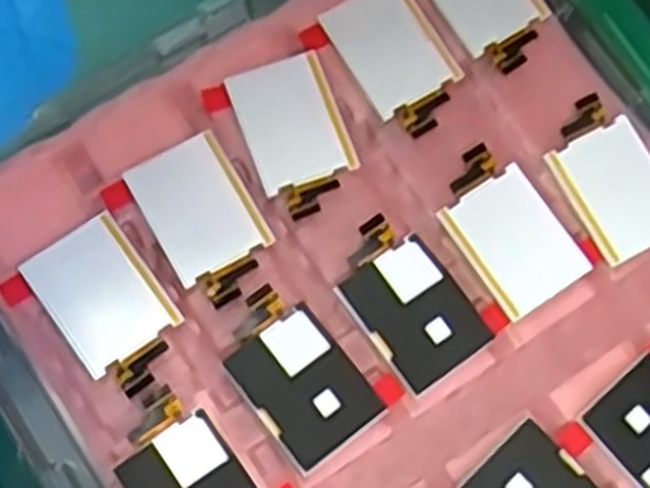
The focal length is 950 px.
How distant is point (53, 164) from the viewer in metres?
0.332

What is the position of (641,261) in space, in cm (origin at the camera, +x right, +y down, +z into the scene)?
(11.2, 0.6, 33.2)

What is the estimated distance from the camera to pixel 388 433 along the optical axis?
316mm

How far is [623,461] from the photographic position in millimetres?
310

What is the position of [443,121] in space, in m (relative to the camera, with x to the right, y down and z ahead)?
(0.042, -0.044, 0.338)

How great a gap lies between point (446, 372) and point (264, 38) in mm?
136

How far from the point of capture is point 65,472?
1.038 feet

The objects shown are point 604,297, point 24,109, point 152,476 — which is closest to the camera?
point 24,109

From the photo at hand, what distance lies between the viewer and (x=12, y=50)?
0.228 m

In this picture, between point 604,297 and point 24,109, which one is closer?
point 24,109

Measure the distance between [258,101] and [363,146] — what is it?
40 millimetres

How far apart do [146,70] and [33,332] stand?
0.339 ft

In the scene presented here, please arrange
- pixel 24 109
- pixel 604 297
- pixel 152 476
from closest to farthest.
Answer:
1. pixel 24 109
2. pixel 152 476
3. pixel 604 297

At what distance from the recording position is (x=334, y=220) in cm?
32.7

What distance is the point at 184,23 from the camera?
35.0 cm

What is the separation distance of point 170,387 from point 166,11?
0.135 meters

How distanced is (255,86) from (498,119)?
88 mm

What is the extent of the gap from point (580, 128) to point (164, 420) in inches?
6.96

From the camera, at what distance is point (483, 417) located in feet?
1.044

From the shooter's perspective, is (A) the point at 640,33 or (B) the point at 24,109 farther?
(A) the point at 640,33

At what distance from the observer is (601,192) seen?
0.334 meters

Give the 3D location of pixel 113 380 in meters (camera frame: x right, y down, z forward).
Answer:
(-0.069, 0.044, 0.309)

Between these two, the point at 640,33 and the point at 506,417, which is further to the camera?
the point at 640,33
